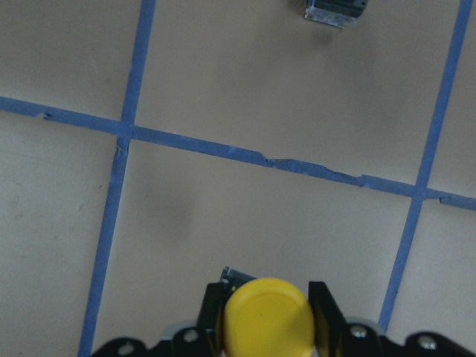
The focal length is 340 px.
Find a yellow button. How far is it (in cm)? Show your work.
Location: (268, 323)
Opposite edges: (224, 317), (312, 317)
Span in the image = 312 - 224 = 88 px
Actual span: about 3.7 cm
Distance from the camera = focal length * actual span / span in the image = 340 * 3.7 / 88 = 14.3 cm
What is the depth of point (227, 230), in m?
0.271
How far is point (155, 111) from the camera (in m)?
0.256
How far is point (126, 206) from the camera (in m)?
0.263
